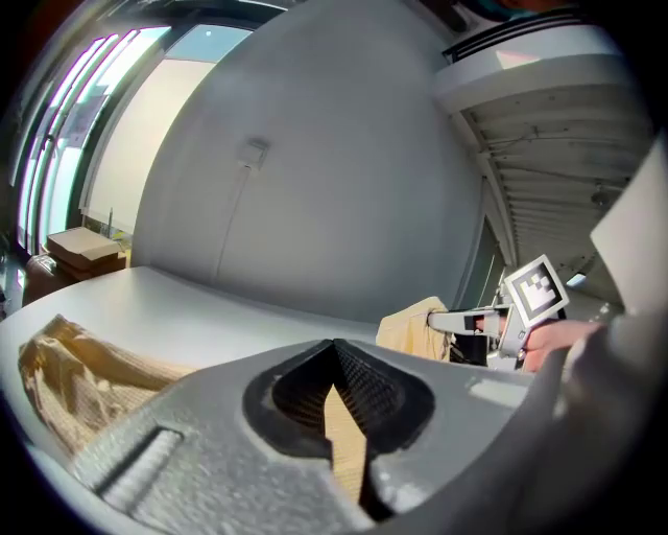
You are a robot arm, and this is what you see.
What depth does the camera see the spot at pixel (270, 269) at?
The distance between the camera and the spot at pixel (270, 269) comes out to 60.0 cm.
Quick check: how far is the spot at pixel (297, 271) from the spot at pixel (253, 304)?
The estimated distance from the spot at pixel (253, 304) to the spot at pixel (297, 271) is 22.3 cm.
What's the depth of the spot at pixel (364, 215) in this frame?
From the lens, the spot at pixel (364, 215) is about 71.8 cm away.
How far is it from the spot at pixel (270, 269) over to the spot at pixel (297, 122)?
The distance of the spot at pixel (270, 269) from the spot at pixel (297, 122) is about 61.1 cm.
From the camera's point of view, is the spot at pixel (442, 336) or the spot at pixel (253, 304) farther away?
Of the spot at pixel (253, 304) and the spot at pixel (442, 336), the more remote from the camera is the spot at pixel (253, 304).
